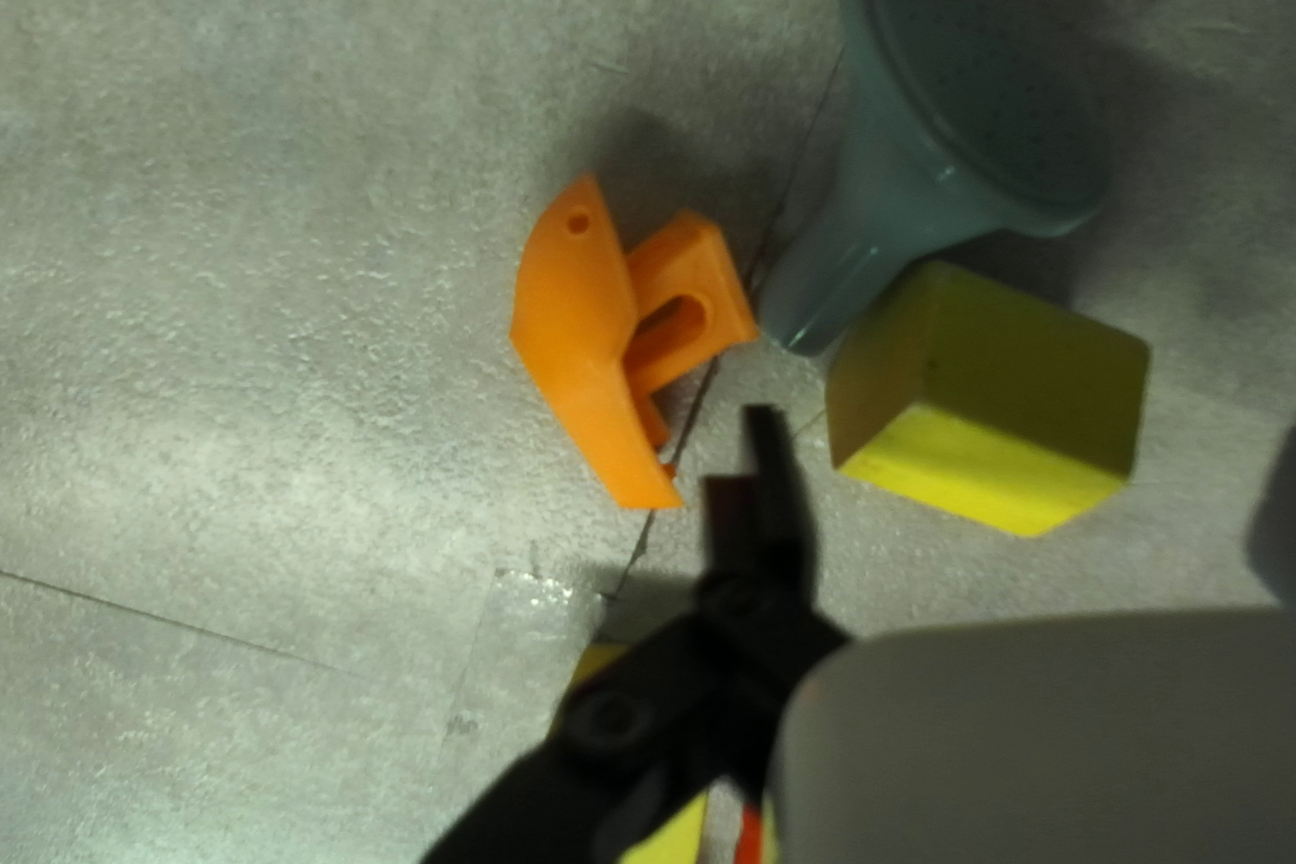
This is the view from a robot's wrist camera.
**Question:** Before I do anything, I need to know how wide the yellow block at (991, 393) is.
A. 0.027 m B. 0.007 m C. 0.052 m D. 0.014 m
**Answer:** C. 0.052 m

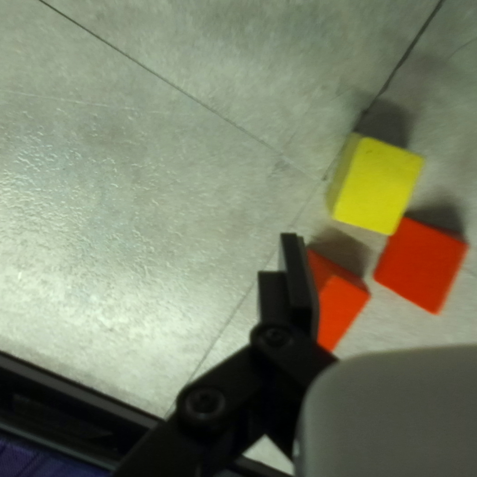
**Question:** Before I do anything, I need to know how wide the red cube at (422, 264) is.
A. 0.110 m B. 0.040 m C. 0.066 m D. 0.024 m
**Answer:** B. 0.040 m

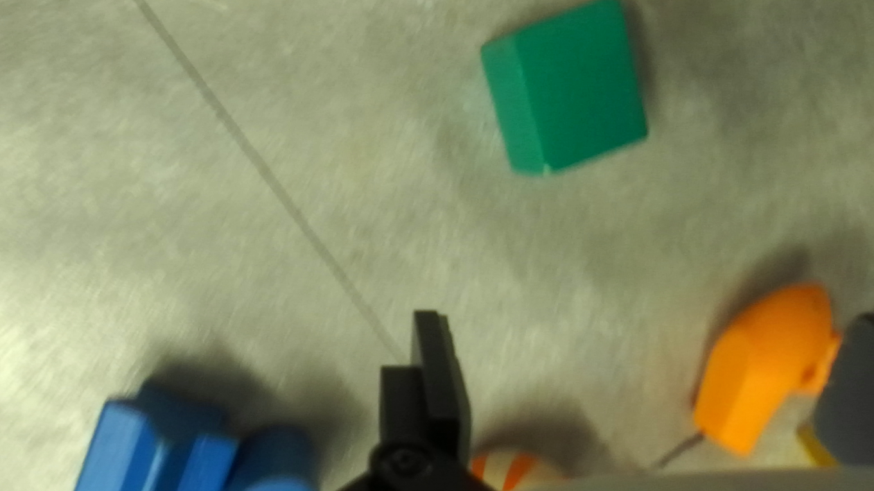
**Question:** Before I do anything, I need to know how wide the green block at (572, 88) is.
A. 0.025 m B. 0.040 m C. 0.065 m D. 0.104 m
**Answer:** B. 0.040 m

